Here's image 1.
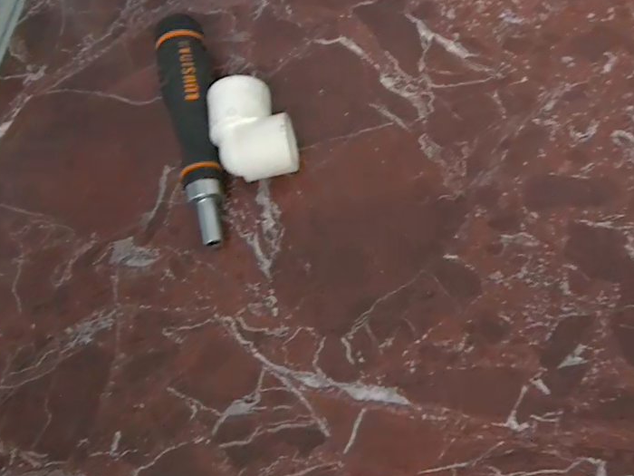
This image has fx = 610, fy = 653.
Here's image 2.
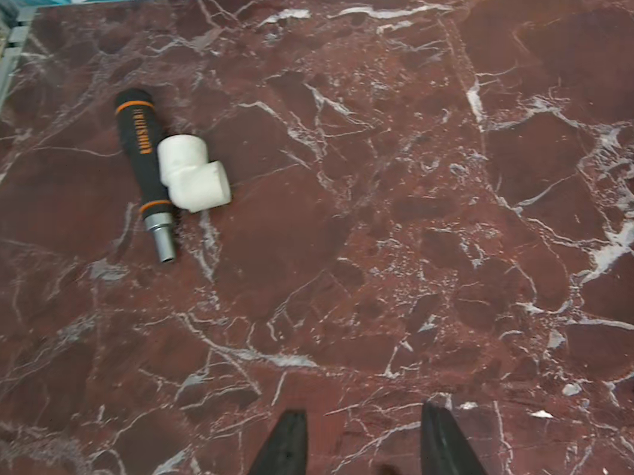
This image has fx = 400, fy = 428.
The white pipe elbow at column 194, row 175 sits 13 inches from the camera.
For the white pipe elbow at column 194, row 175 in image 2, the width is 2 inches.
